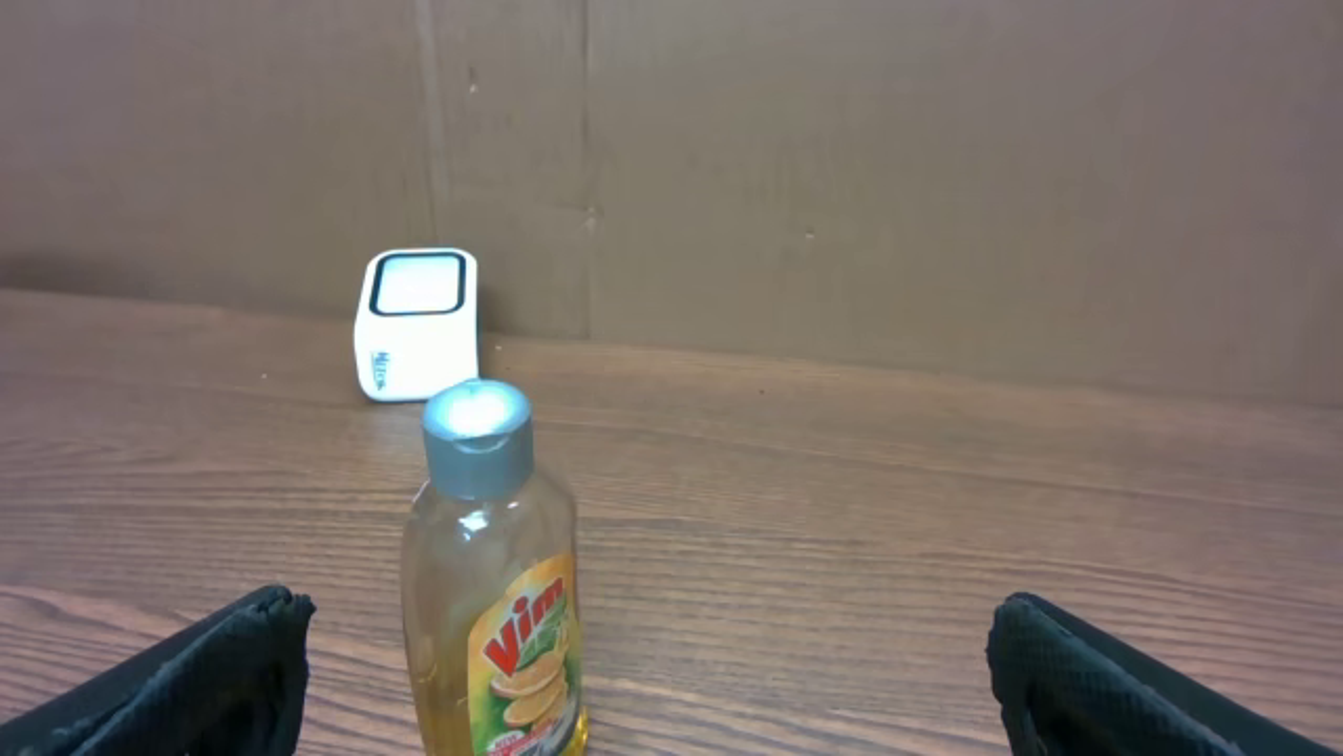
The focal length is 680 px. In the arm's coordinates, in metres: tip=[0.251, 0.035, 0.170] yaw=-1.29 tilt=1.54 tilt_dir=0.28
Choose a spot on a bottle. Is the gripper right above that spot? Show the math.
Bottle: pixel (487, 544)
Going straight down, the gripper lands: below the image
Offset right in the image ≈ -0.049 m
Offset up in the image ≈ 0.085 m
Image right, in the arm's axes = (cos(yaw), sin(yaw)) = (cos(-1.29), sin(-1.29)) = (0.277, -0.961)
Image up, in the arm's axes = (-sin(yaw), cos(yaw)) = (0.961, 0.277)
Move = offset right * image right + offset up * image up = -0.049 * (0.277, -0.961) + 0.085 * (0.961, 0.277) = (0.068, 0.071) m
Goal = tip + move = (0.251, 0.035) + (0.068, 0.071) = (0.319, 0.106) m
Length of the move = sqrt(0.068^2 + 0.071^2) = 0.098 m
Lined up (within 0.02 m)? 0.098 >= 0.02, so no
